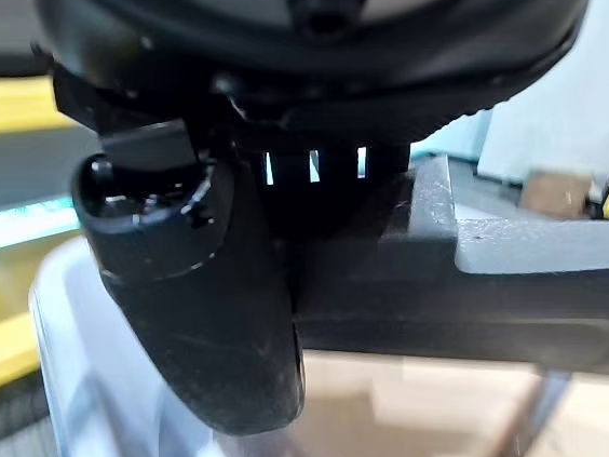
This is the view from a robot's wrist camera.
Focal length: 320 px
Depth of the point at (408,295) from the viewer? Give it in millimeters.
82 millimeters
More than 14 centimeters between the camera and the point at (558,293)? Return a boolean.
False
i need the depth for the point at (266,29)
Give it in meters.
0.048 meters
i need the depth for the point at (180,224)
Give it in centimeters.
6.2 centimeters
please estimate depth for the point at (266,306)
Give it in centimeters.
7.8 centimeters
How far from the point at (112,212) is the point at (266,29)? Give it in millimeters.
43 millimeters
